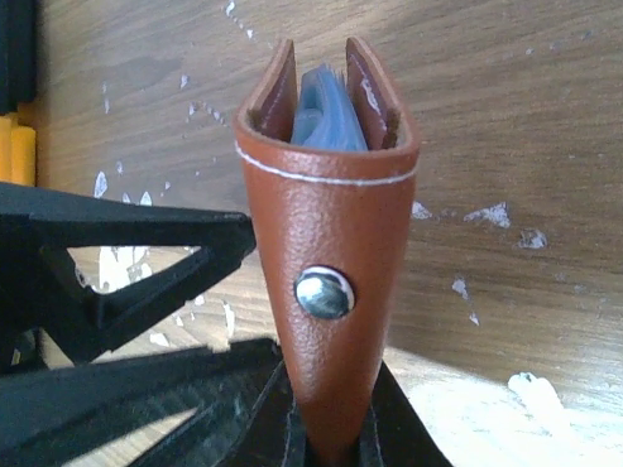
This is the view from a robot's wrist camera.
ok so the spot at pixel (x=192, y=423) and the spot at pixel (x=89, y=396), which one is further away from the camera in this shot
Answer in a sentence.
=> The spot at pixel (x=192, y=423) lies farther out.
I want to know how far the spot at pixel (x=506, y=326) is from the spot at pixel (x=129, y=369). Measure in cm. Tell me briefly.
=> Looks like 9.5 centimetres.
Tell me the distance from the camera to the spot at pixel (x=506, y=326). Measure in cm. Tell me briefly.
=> Roughly 13.3 centimetres.
